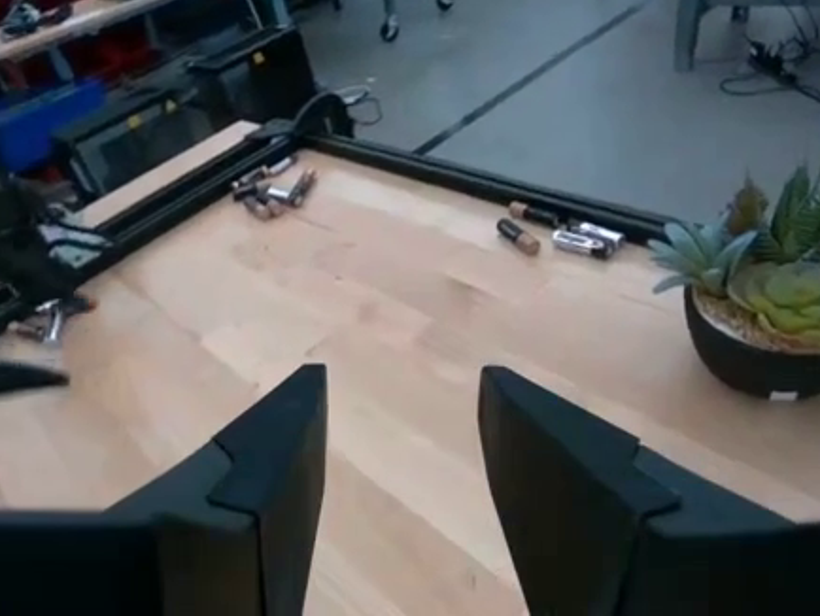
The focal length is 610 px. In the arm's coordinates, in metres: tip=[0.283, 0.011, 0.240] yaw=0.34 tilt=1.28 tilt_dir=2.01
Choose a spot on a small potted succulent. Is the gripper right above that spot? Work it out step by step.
Small potted succulent: at (790, 305)
Spot straight below the gripper: below the picture
Offset right in the picture ≈ 0.178 m
Offset up in the picture ≈ 0.174 m
Picture right, in the arm's axes = (cos(yaw), sin(yaw)) = (cos(0.34), sin(0.34)) = (0.943, 0.333)
Picture up, in the arm's axes = (-sin(yaw), cos(yaw)) = (-0.333, 0.943)
Move = offset right · picture right + offset up · picture up = 0.178 · (0.943, 0.333) + 0.174 · (-0.333, 0.943) = (0.110, 0.223) m
New position = tip + move = (0.283, 0.011) + (0.110, 0.223) = (0.393, 0.234) m
Distance to move = √(0.110² + 0.223²) = 0.249 m
Lined up (within 0.02 m)? 0.249 ≥ 0.02, so no
